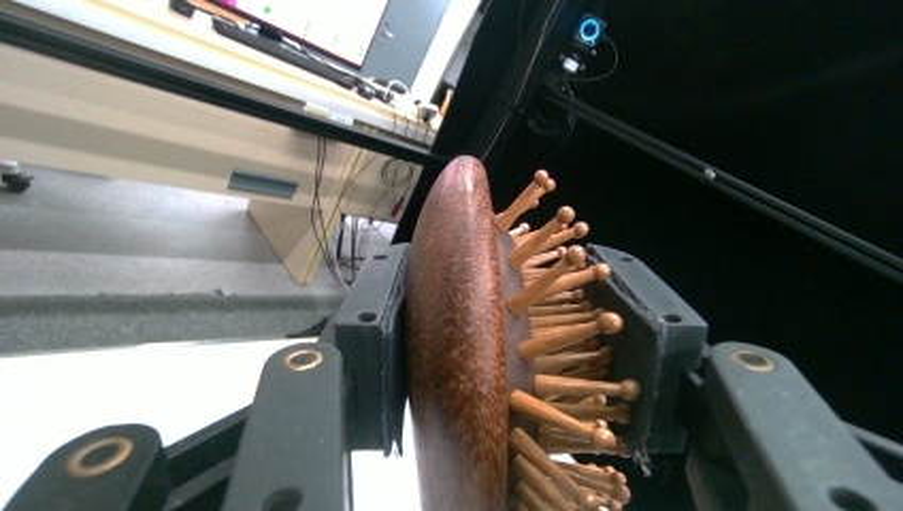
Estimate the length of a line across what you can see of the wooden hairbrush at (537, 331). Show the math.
Real span ≈ 4.1 cm
Edge pixels: (407, 334), (618, 330)
Apparent span = sqrt((618 - 407)^2 + (334 - 330)^2) = 211 px
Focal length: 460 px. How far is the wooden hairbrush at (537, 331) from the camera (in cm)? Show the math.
Depth = focal length * real span / apparent span = 460 * 4.1 / 211 = 8.9 cm
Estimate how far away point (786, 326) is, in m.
1.03
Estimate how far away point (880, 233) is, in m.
0.92
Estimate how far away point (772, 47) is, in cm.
108.2
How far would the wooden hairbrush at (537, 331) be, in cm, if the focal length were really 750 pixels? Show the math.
Depth = focal length * real span / apparent span = 750 * 4.1 / 211 = 14.6 cm
